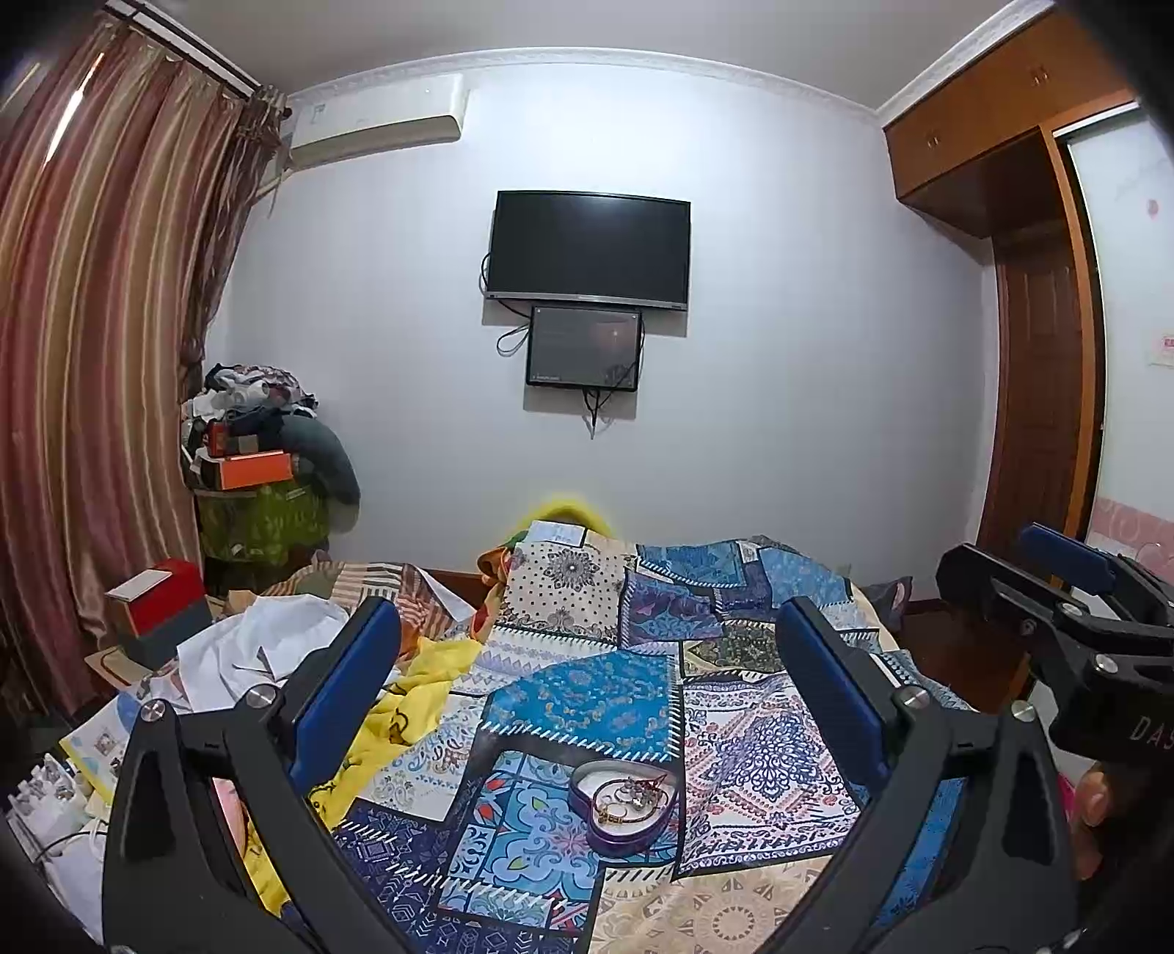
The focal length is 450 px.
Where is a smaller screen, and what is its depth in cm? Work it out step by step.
Position in the image: (582, 346)
Endpoints: (529, 345), (638, 350)
Size in the image = sqrt((638 - 529)**2 + (350 - 345)**2) = 109 px
Actual size ~ 38.3 cm
Depth = focal length * actual size / size in the image = 450 * 38.3 / 109 = 158.1 cm
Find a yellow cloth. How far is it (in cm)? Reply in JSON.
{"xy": [411, 705], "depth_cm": 50.6}
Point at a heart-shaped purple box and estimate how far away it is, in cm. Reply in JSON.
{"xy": [624, 812], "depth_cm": 31.0}
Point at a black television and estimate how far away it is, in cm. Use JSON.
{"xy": [588, 249], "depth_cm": 147.8}
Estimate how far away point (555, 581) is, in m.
0.819
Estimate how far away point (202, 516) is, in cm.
121.5
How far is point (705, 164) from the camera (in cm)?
146.9
